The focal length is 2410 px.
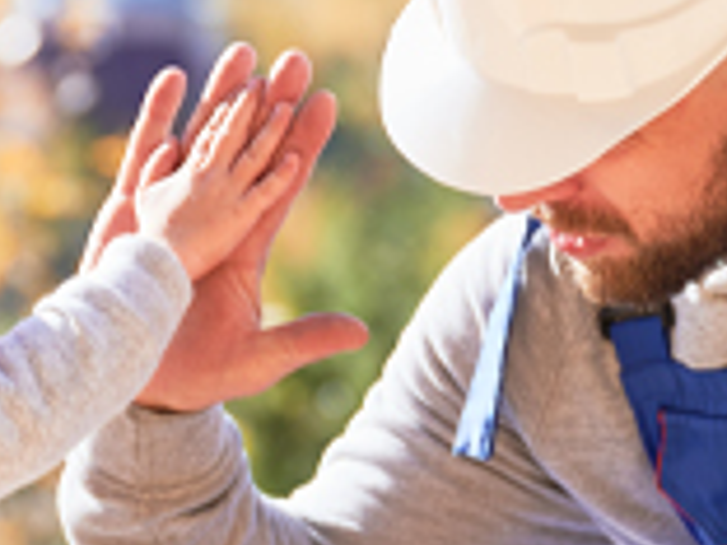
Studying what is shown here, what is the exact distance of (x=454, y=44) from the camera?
176cm

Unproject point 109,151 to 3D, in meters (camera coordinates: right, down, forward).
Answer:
(-0.73, -0.35, 6.87)

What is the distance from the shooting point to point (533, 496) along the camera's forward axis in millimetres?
2072

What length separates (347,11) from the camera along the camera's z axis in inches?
595

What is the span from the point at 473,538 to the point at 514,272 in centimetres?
24

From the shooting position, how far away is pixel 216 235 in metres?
1.76

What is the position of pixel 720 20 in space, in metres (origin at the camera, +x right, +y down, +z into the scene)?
(0.25, -0.17, 1.66)

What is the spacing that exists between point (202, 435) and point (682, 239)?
42 centimetres

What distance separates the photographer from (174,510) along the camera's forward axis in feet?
6.32

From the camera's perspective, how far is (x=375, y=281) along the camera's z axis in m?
7.74

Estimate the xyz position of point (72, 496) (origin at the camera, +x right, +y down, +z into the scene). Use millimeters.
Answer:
(-236, 181, 1955)

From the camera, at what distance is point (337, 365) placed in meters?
7.13

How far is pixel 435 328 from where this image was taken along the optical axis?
2.10 m

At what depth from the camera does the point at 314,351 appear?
1863 millimetres

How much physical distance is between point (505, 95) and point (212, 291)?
1.01ft
